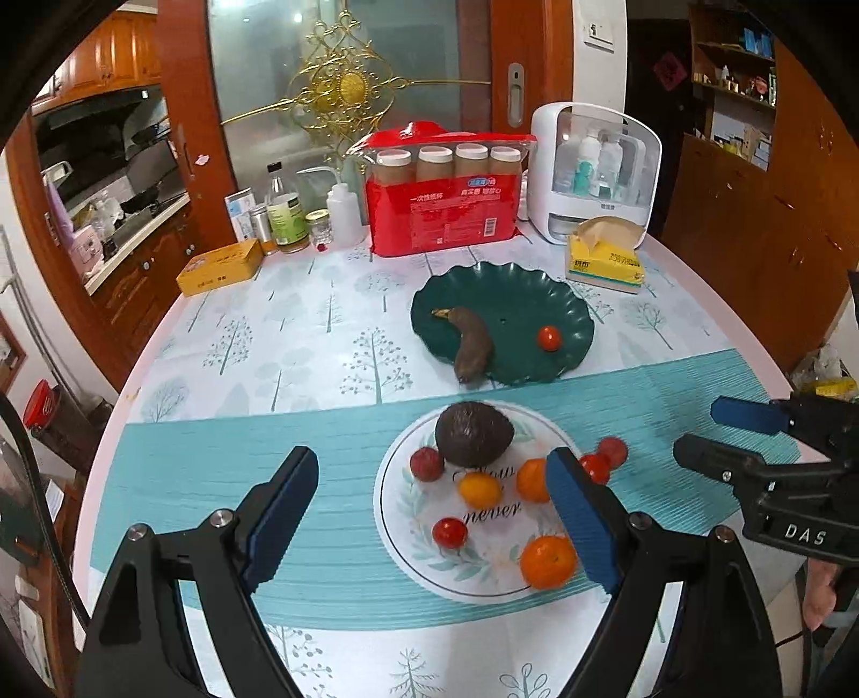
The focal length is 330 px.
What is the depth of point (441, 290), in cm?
46.9
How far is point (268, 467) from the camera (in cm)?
30.1
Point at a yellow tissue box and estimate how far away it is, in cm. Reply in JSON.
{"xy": [228, 265], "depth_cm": 54.2}
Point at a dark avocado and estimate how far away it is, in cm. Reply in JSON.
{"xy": [472, 435], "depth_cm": 26.7}
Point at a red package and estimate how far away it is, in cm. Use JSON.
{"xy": [451, 211], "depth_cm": 52.9}
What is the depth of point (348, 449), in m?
0.317
